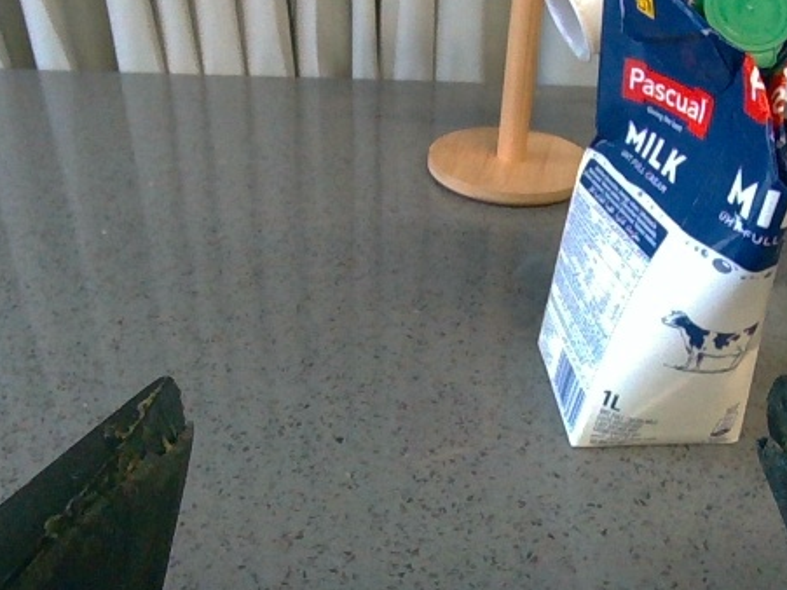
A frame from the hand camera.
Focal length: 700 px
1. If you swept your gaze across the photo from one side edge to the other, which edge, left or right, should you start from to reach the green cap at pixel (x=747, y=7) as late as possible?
left
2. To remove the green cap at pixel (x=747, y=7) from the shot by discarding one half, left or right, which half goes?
right
